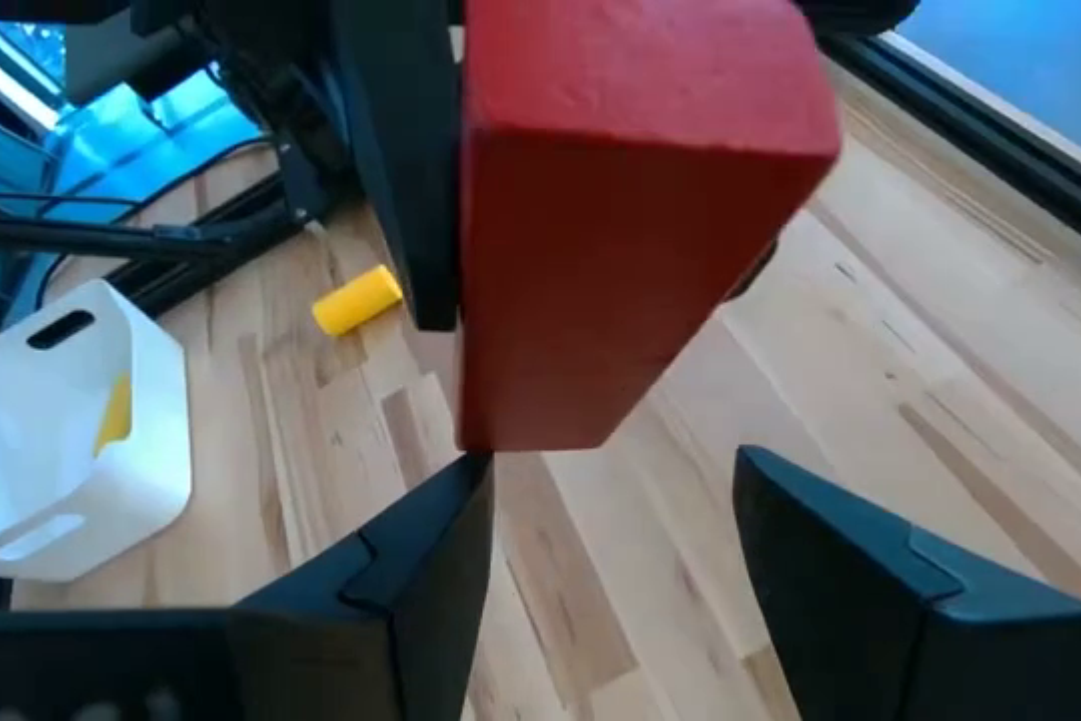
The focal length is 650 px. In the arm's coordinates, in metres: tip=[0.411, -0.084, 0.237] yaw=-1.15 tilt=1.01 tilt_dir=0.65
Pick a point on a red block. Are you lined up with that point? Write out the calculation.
Red block: at (651, 137)
Where the gripper would land, going straight down: (620, 473)
Gap right in the picture ~ 0.021 m
Gap up in the picture ~ -0.005 m, after correcting for the viewing angle (in raw pixels, the point is above the landing spot)
Picture right, in the arm's axes = (cos(yaw), sin(yaw)) = (cos(-1.15), sin(-1.15)) = (0.408, -0.913)
Picture up, in the arm's axes = (-sin(yaw), cos(yaw)) = (0.913, 0.408)
Move = gap right * picture right + gap up * picture up = 0.021 * (0.408, -0.913) + (-0.005) * (0.913, 0.408) = (0.004, -0.021) m
Goal = tip + move = (0.411, -0.084) + (0.004, -0.021) = (0.415, -0.105) m
Length of the move = sqrt(0.004**2 + (-0.021)**2) = 0.021 m
Lined up (within 0.02 m)? 0.021 >= 0.02, so no
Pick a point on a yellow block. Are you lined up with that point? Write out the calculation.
Yellow block: at (371, 293)
Where the gripper would land, going straight down: (620, 473)
Gap right in the picture ~ -0.230 m
Gap up in the picture ~ 0.272 m
Picture right, in the arm's axes = (cos(yaw), sin(yaw)) = (cos(-1.15), sin(-1.15)) = (0.408, -0.913)
Picture up, in the arm's axes = (-sin(yaw), cos(yaw)) = (0.913, 0.408)
Move = gap right * picture right + gap up * picture up = -0.230 * (0.408, -0.913) + 0.272 * (0.913, 0.408) = (0.154, 0.321) m
Goal = tip + move = (0.411, -0.084) + (0.154, 0.321) = (0.565, 0.237) m
Length of the move = sqrt(0.154**2 + 0.321**2) = 0.356 m
Lined up (within 0.02 m)? 0.356 >= 0.02, so no
